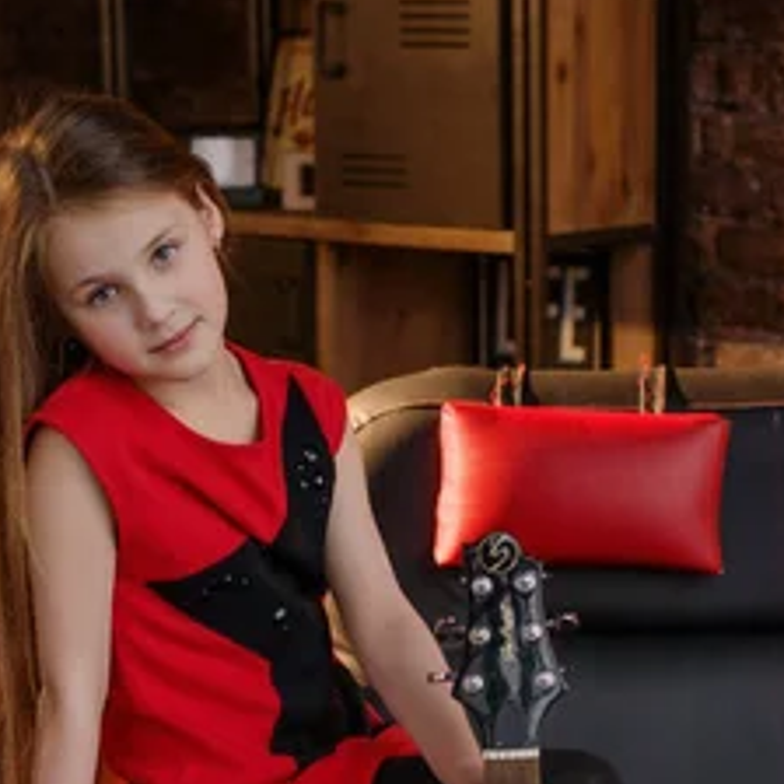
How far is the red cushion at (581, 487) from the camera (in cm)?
248.0
